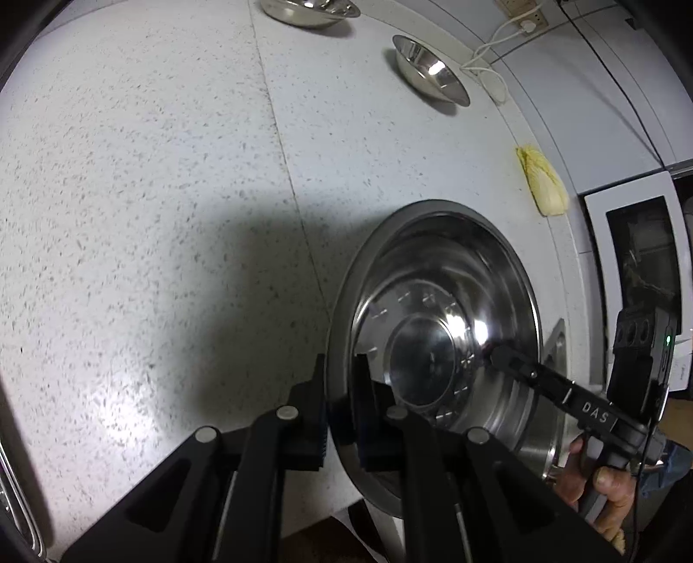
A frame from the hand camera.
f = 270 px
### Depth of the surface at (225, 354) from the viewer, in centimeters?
12.6 centimeters

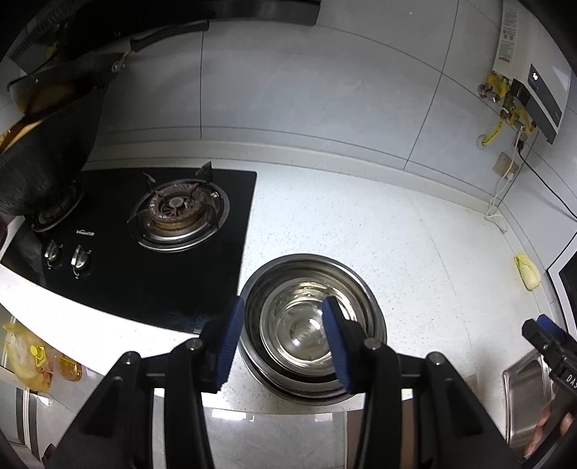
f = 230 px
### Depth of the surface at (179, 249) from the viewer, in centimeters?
32.9 centimeters

